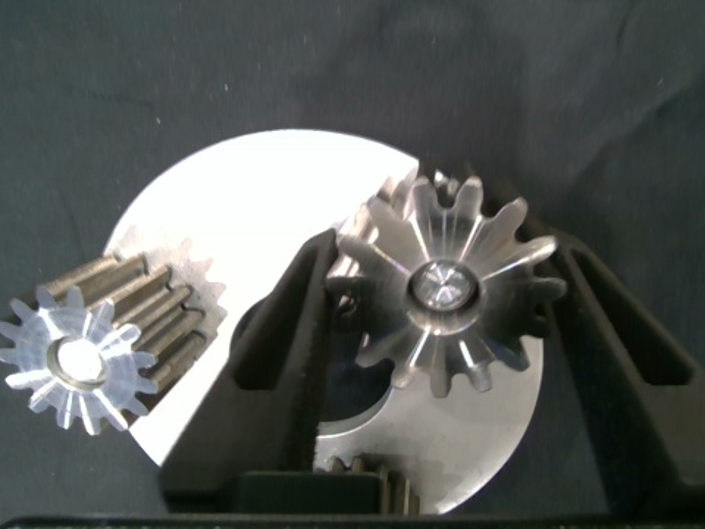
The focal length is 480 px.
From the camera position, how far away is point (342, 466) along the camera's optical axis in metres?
0.153

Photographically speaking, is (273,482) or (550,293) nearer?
(273,482)

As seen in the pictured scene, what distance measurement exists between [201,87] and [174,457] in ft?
0.332

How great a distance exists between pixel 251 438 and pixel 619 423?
5.9 centimetres

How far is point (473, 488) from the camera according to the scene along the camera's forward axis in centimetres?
15.2

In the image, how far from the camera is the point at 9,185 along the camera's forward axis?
0.152 m

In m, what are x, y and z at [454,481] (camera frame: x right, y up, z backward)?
(0.033, -0.070, -0.151)

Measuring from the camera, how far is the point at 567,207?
12.8 centimetres

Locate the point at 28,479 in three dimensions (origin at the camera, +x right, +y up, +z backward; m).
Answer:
(-0.120, -0.081, -0.189)

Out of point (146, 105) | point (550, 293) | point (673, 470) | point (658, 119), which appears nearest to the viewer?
point (673, 470)

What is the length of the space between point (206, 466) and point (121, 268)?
3.37 inches

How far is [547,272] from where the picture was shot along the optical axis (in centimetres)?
10.0

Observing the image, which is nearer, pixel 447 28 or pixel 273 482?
pixel 273 482

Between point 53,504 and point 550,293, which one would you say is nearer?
point 550,293

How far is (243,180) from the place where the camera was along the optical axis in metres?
0.133

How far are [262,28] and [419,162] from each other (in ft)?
0.177

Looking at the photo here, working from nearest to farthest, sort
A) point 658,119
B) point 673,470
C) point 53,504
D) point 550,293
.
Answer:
point 673,470 < point 550,293 < point 658,119 < point 53,504

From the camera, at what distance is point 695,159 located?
119 mm

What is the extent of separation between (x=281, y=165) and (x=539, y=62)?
7.3 cm

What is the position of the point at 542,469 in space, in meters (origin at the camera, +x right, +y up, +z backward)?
(0.064, -0.069, -0.155)

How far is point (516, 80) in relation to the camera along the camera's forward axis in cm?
12.1

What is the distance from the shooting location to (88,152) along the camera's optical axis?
0.476 ft
